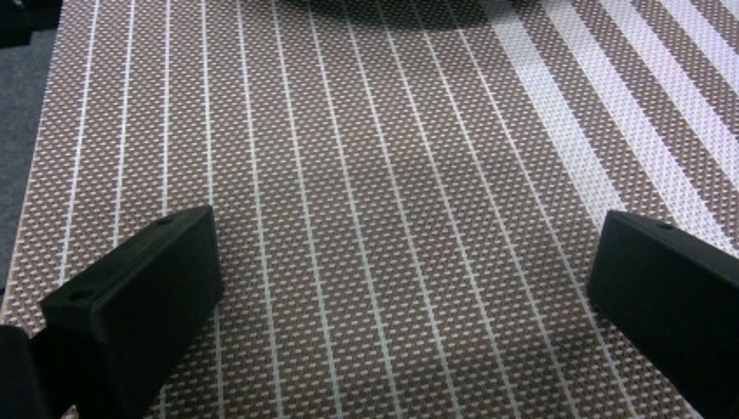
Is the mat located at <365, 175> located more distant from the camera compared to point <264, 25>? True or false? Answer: False.
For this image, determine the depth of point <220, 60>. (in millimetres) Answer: 128 millimetres.
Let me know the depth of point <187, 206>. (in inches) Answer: 4.1 inches.
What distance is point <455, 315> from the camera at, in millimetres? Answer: 92 millimetres.
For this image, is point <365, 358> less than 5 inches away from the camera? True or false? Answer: True.
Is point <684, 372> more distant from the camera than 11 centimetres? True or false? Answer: False.
